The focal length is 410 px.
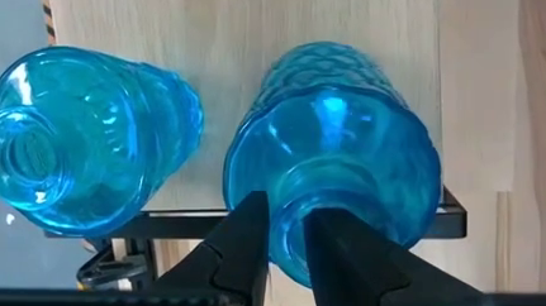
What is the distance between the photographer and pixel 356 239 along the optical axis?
7.8 cm

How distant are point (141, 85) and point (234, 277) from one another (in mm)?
109

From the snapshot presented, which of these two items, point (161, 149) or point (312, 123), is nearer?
point (312, 123)

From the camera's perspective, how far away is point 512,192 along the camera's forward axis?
1.091 ft

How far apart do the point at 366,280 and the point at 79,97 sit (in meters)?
0.110

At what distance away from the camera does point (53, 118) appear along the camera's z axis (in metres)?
0.128

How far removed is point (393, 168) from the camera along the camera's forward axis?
0.105 m

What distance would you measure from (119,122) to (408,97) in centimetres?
12.8

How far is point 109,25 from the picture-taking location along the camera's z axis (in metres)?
0.208

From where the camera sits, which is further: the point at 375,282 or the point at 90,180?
the point at 90,180

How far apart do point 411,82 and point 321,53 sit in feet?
0.169

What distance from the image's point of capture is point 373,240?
78 millimetres

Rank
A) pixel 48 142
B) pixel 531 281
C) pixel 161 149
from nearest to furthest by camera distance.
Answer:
pixel 48 142
pixel 161 149
pixel 531 281

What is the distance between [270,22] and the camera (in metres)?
0.195

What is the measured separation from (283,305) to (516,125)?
9.92 inches

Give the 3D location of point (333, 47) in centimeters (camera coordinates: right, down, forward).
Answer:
(2.7, -4.7, 18.3)

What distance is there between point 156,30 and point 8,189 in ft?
0.358

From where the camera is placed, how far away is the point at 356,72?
134mm

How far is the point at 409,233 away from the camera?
10.4 cm

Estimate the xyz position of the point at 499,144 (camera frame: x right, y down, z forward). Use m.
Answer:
(0.176, -0.007, 0.327)

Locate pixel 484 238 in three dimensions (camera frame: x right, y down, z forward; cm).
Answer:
(17.2, 7.0, 34.4)

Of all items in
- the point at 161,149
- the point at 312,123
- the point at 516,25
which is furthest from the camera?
the point at 516,25

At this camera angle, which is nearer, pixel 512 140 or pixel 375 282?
pixel 375 282
